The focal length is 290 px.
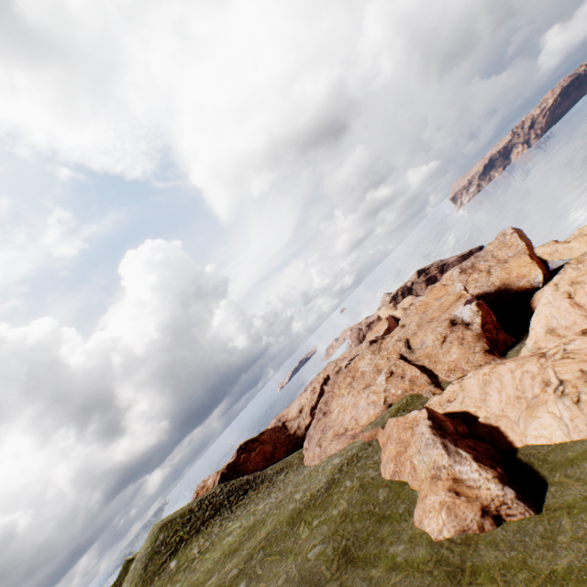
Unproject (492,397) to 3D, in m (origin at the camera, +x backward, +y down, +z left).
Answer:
(-20.89, 7.41, -14.13)

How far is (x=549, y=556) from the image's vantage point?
390 inches

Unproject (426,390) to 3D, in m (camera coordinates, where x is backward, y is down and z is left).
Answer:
(-33.41, 11.01, -15.19)

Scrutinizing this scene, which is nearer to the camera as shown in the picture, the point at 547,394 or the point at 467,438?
the point at 547,394

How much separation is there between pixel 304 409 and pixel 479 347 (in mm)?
55335

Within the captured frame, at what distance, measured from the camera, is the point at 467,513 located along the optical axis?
44.0 feet

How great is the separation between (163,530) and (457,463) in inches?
1638

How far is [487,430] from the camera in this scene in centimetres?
1914

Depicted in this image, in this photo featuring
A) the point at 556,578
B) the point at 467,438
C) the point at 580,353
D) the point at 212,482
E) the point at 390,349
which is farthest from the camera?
the point at 212,482

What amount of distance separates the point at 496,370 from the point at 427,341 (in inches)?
818

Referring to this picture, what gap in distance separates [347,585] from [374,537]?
3.12m

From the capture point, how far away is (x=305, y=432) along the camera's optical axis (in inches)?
2571

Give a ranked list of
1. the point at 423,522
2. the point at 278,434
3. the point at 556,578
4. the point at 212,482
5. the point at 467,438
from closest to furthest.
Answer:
the point at 556,578, the point at 423,522, the point at 467,438, the point at 212,482, the point at 278,434

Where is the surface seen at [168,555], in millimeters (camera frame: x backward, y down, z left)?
(-35344, 31533, 15076)

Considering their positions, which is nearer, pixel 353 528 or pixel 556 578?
pixel 556 578

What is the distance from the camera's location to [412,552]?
13562 millimetres

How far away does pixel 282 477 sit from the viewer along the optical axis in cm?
4106

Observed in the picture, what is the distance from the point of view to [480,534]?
41.1 ft

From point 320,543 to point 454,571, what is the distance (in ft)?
30.6

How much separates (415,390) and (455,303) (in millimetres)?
18019

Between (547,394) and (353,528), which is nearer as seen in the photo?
(547,394)

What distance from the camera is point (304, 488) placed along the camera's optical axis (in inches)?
1171

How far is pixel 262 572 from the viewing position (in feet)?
63.9
